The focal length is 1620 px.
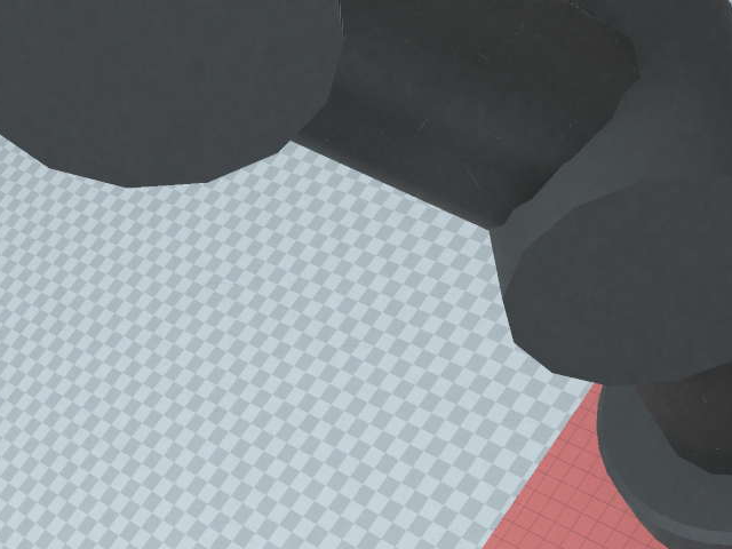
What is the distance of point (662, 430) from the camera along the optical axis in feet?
2.18

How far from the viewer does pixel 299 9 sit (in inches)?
17.13

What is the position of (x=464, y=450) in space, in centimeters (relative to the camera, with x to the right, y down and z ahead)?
(11.5, 20.4, 188.6)

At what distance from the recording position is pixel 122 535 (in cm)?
205.3

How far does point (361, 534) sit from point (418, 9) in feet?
4.77

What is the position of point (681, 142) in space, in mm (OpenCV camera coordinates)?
(99, -41, 507)

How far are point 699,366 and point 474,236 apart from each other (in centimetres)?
150.7

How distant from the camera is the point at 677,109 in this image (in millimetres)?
518

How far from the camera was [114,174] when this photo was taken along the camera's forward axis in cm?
47.4

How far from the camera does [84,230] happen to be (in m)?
2.45

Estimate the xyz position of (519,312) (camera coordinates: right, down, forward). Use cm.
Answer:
(5.1, 1.3, 53.9)

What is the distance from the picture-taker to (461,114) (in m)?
0.50

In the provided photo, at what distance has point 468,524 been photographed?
1.82 m

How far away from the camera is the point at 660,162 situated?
50.1 centimetres

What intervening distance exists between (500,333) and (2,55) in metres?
1.55
